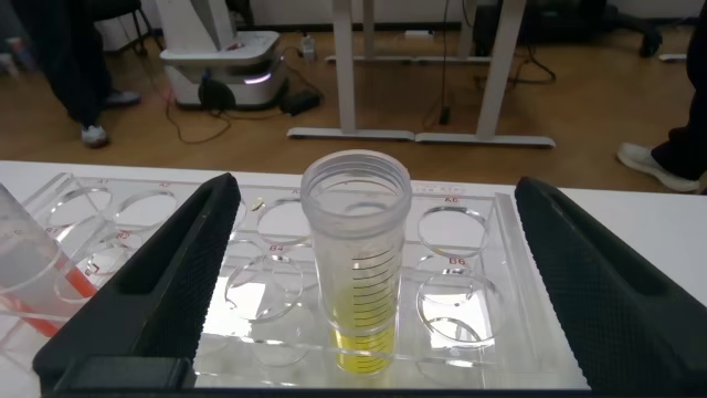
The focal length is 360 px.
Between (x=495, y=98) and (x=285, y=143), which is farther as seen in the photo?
(x=285, y=143)

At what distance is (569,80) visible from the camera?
2.04m

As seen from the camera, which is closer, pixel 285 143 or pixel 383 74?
pixel 285 143

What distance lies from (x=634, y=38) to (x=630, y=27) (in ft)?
0.85

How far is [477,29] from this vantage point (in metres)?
2.28

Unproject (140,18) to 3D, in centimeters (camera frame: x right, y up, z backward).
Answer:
(-179.0, 157.5, -302.6)

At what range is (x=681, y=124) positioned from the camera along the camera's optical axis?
1648 millimetres

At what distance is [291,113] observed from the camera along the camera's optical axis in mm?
1867

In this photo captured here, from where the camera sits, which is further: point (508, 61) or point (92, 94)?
point (92, 94)

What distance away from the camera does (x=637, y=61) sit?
217.9cm

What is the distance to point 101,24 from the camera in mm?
2636

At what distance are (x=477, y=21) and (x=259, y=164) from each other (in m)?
1.70

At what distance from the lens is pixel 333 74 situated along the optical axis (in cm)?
225.4

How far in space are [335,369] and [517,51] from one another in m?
2.73

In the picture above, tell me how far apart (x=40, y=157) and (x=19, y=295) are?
207.2cm

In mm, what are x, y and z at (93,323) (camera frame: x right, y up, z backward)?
(-56, -26, -77)

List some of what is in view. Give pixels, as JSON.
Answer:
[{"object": "yellow tube", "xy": [357, 257]}]

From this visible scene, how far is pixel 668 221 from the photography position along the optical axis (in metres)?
0.24
